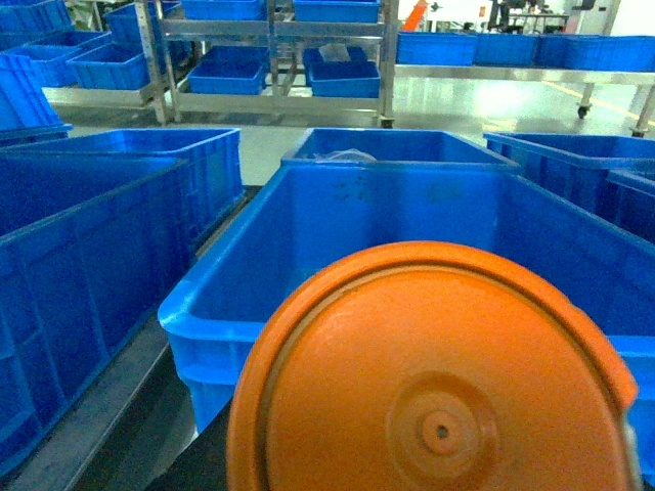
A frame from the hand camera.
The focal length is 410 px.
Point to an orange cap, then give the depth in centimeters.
[435, 380], 7 cm

